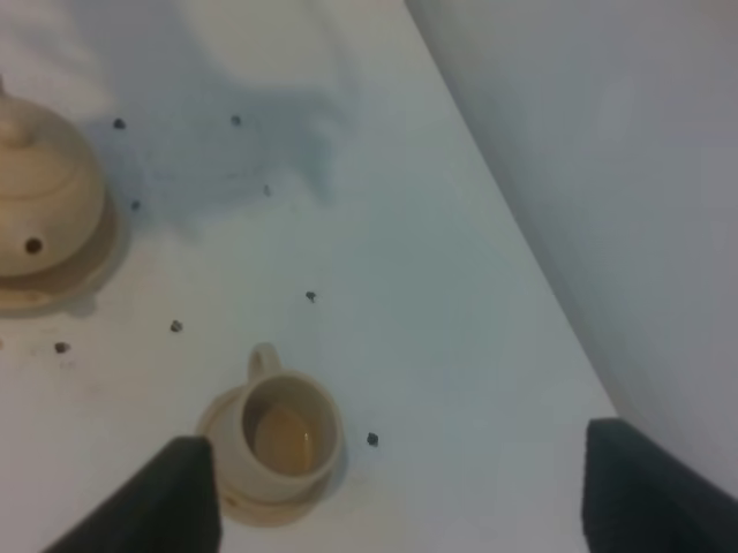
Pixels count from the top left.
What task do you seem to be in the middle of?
I seem to be handling a tea set, perhaps about to pick up or move the cup.
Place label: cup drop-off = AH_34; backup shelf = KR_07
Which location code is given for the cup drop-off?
AH_34
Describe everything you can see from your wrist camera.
A beige cup sits on a round saucer on a pale surface, and a rounded beige pot on its own round base is partly cut off at the left edge. Several small dark bits are scattered around them, and a soft shadow falls across the upper part of the surface. Two blurry dark shapes, probably the gripper's fingers, show at the lower corners.
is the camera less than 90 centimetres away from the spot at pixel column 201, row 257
yep
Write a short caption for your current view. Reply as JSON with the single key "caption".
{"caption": "A beige cup on a saucer and a matching pot on a pale surface dotted with small dark bits"}
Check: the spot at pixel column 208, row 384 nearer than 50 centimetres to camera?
yep
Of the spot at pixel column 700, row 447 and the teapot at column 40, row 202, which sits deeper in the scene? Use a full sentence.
From the camera's viewpoint, the farther of the spot at pixel column 700, row 447 and the teapot at column 40, row 202 is the spot at pixel column 700, row 447.
